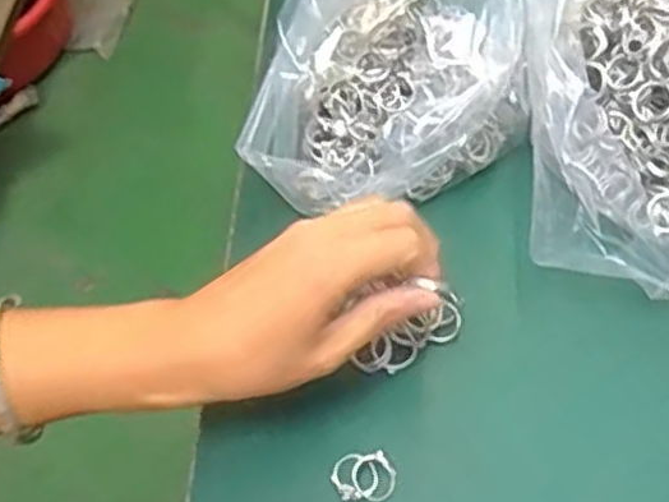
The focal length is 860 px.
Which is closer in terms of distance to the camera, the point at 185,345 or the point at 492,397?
the point at 185,345

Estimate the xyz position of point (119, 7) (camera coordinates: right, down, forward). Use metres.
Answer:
(-0.405, -0.461, 1.628)

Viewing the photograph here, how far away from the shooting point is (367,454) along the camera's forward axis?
1.301 feet

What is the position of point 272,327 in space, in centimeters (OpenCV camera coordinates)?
(-2.4, 3.1, 34.5)

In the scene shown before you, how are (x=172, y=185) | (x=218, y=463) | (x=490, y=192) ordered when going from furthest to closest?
(x=172, y=185) → (x=490, y=192) → (x=218, y=463)

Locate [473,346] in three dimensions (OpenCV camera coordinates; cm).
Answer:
(7.0, 4.8, 42.7)

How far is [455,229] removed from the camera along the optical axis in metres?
0.468

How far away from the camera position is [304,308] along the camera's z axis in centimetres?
34.2

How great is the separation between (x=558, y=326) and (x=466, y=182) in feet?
0.334

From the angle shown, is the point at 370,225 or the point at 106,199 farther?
the point at 106,199

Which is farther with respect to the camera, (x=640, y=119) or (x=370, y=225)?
(x=640, y=119)

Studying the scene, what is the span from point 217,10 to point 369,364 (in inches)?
47.50

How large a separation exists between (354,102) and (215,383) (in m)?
0.190

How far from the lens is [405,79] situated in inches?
18.44

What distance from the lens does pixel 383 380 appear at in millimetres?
417

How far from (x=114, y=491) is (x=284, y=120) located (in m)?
0.839

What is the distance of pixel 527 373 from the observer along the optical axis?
42.0 centimetres

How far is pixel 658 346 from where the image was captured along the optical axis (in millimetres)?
425

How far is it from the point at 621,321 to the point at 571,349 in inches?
1.24

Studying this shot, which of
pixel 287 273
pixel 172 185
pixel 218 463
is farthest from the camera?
pixel 172 185

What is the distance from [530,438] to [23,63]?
49.85 inches

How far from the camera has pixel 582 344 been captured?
16.85 inches

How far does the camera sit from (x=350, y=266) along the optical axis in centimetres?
34.4
